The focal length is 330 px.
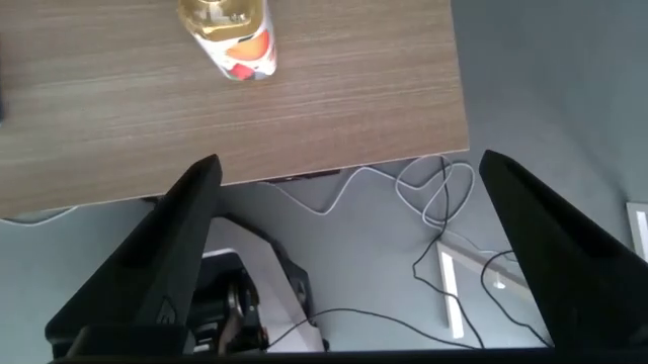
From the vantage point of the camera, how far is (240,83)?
0.371 m

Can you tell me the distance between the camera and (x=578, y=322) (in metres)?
0.076

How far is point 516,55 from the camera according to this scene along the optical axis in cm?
118.3

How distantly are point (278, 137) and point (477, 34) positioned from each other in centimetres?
110.6

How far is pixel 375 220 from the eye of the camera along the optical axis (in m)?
1.132

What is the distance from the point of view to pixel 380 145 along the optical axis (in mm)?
383

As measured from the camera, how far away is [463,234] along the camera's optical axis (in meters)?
1.149

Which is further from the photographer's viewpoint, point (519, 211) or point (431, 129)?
point (431, 129)

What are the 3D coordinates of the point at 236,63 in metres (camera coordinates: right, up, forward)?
(-0.076, 0.104, 0.289)

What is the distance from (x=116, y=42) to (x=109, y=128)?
9.6cm

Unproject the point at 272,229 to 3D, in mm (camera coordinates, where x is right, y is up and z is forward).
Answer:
(-169, -160, 1109)

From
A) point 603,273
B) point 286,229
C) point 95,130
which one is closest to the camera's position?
point 603,273

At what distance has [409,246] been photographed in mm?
1137

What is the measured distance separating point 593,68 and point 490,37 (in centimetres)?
40.6

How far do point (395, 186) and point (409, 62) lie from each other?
2.578ft

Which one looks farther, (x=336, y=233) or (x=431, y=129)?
(x=336, y=233)

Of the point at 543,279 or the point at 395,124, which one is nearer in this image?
the point at 543,279

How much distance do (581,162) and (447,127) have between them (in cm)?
112.6

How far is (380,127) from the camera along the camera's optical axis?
0.383m

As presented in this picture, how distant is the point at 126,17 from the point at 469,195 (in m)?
1.097

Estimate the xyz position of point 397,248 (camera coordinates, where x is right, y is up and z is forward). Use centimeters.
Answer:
(25.4, -23.0, 113.4)

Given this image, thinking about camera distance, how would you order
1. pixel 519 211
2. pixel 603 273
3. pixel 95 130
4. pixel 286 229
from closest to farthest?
pixel 603 273 < pixel 519 211 < pixel 95 130 < pixel 286 229

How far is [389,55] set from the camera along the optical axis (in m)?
0.383
